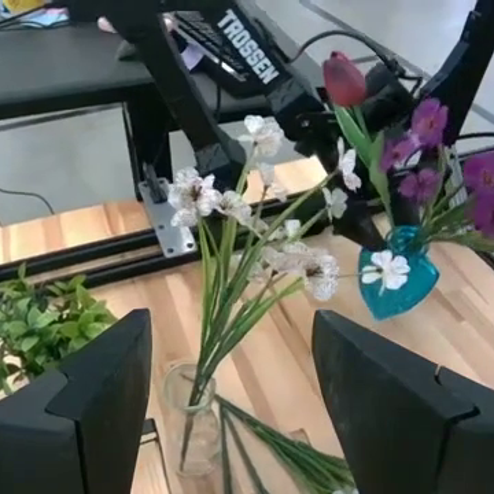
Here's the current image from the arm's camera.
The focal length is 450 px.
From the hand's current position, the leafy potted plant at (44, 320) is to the left.
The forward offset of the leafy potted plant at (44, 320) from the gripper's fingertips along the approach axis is 10.9 inches.
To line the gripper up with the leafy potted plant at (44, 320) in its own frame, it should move 6.0 inches left and 5.9 inches down.
